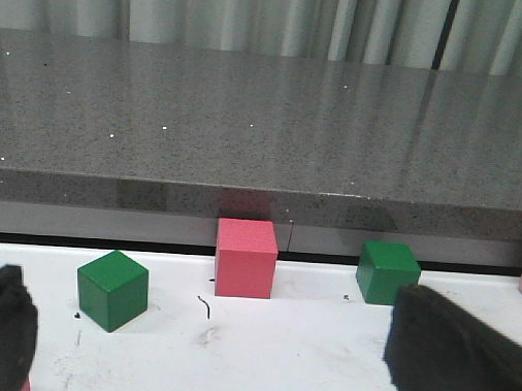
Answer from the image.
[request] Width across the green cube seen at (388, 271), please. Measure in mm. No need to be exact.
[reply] 67 mm or so.
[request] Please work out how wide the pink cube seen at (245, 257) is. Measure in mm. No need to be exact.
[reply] Around 61 mm across.
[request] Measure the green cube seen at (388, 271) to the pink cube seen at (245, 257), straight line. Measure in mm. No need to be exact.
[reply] 149 mm or so.
